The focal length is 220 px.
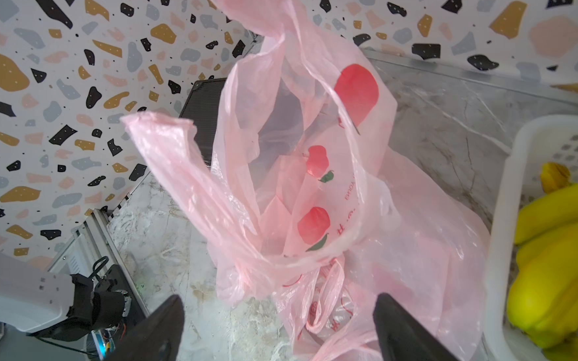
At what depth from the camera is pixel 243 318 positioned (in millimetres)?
378

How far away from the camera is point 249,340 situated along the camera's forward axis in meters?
0.361

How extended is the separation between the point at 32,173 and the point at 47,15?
12.81 inches

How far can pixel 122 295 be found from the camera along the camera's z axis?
448mm

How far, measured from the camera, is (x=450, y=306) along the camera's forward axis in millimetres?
288

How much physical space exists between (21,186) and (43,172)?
0.153ft

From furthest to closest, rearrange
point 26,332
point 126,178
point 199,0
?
1. point 126,178
2. point 199,0
3. point 26,332

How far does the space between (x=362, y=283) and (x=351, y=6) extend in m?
0.533

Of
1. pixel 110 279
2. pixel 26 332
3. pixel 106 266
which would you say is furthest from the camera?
pixel 106 266

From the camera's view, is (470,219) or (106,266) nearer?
(470,219)

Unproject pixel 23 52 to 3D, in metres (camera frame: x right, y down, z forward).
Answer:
(-0.525, -0.236, 0.411)

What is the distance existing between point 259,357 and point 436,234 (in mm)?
325

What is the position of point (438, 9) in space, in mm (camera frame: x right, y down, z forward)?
(267, -287, 409)

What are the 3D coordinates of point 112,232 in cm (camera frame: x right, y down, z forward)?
(-46.7, 12.9, 56.0)

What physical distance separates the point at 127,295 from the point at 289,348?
369 millimetres

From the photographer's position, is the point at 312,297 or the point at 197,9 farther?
the point at 197,9

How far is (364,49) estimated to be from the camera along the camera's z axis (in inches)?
21.46

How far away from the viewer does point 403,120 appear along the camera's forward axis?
1.412ft

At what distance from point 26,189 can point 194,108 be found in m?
0.431

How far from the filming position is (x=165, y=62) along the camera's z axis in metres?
0.598

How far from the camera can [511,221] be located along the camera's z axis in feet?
0.777

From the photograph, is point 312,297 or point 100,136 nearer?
point 312,297

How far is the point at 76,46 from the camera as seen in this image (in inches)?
18.16
